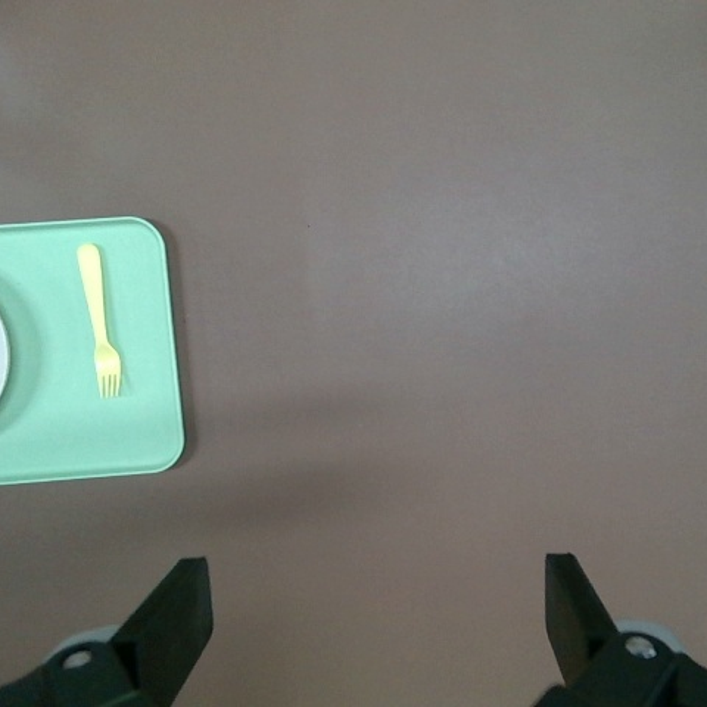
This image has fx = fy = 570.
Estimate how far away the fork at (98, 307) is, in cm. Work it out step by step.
True size ≈ 15.8 cm
Opposite edges: (88, 243), (113, 396)
Apparent size = √((113 − 88)² + (396 − 243)²) = 155 px
Depth = focal length × true size / apparent size = 570 × 15.8 / 155 = 58.1 cm
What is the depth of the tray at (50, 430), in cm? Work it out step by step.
True size ≈ 26.6 cm
Opposite edges: (47, 222), (63, 478)
Apparent size = √((63 − 47)² + (478 − 222)²) = 256 px
Depth = focal length × true size / apparent size = 570 × 26.6 / 256 = 59.2 cm
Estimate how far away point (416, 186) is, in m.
0.590
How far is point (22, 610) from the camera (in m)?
0.609
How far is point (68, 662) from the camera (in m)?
0.102
